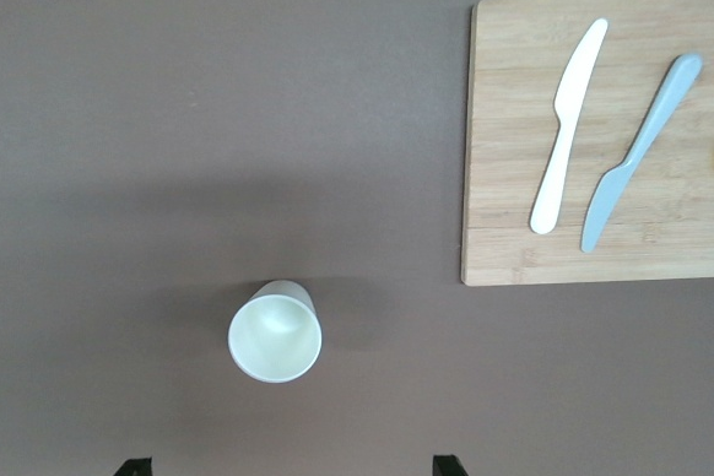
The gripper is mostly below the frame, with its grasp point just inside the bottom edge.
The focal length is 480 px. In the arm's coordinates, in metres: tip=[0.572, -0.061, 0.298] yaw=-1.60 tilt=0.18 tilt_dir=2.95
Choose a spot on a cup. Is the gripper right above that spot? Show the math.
Cup: at (276, 329)
Going straight down, the gripper lands at: (318, 263)
Error right in the image ≈ -0.038 m
Error up in the image ≈ -0.056 m
Image right, in the arm's axes = (cos(yaw), sin(yaw)) = (cos(-1.60), sin(-1.60)) = (-0.029, -1.000)
Image up, in the arm's axes = (-sin(yaw), cos(yaw)) = (1.000, -0.029)
Move = error right * image right + error up * image up = -0.038 * (-0.029, -1.000) + (-0.056) * (1.000, -0.029) = (-0.055, 0.040) m
Goal = tip + move = (0.572, -0.061) + (-0.055, 0.040) = (0.517, -0.021) m
Length of the move = sqrt((-0.055)^2 + 0.040^2) = 0.068 m
Lined up (within 0.02 m)? 0.068 >= 0.02, so no
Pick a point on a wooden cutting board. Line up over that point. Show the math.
Wooden cutting board: at (658, 237)
Going straight down, the gripper lands at: (318, 263)
Error right in the image ≈ 0.313 m
Error up in the image ≈ 0.024 m
Image right, in the arm's axes = (cos(yaw), sin(yaw)) = (cos(-1.60), sin(-1.60)) = (-0.029, -1.000)
Image up, in the arm's axes = (-sin(yaw), cos(yaw)) = (1.000, -0.029)
Move = error right * image right + error up * image up = 0.313 * (-0.029, -1.000) + 0.024 * (1.000, -0.029) = (0.015, -0.314) m
Goal = tip + move = (0.572, -0.061) + (0.015, -0.314) = (0.587, -0.375) m
Length of the move = sqrt(0.015^2 + (-0.314)^2) = 0.314 m
Lined up to begin with (within 0.02 m)? 0.314 >= 0.02, so no
